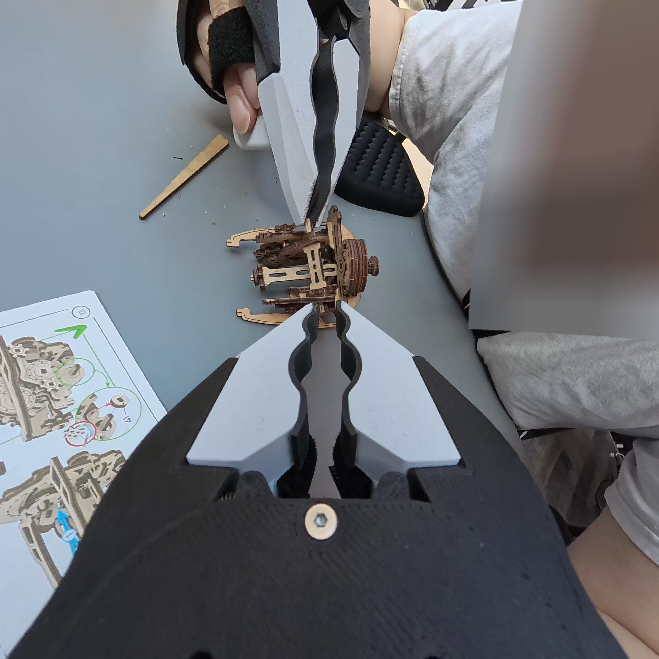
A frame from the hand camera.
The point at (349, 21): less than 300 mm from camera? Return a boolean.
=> True
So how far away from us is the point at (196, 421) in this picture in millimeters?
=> 73 mm.
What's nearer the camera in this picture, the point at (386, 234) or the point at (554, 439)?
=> The point at (386, 234).
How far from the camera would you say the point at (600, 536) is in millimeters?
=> 247 mm.
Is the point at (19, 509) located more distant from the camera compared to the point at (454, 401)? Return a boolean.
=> True
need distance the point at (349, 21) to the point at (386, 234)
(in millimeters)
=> 184 mm.
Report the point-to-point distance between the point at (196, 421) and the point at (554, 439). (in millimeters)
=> 2877 mm.
